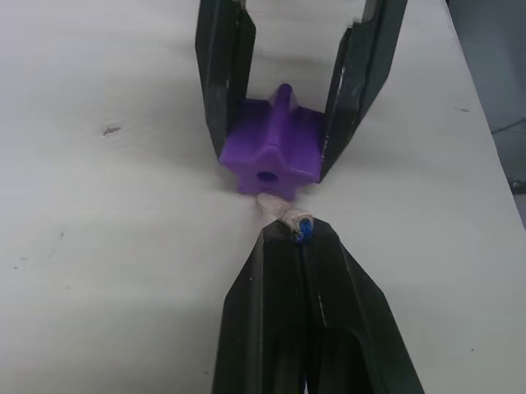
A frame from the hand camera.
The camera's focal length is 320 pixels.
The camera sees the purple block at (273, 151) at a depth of 9.8 centimeters.
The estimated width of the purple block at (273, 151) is 3.1 centimeters.
